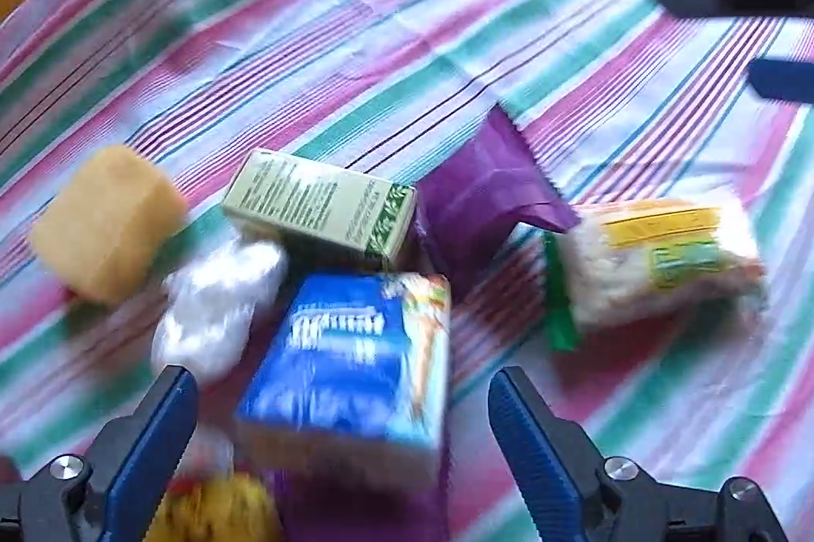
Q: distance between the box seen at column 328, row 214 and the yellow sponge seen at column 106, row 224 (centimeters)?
About 9.2 cm apart.
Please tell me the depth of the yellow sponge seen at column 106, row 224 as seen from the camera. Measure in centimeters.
It's 17.7 cm away.
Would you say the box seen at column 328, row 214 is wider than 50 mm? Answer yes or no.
no
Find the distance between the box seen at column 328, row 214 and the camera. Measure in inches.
6.6 in or so.
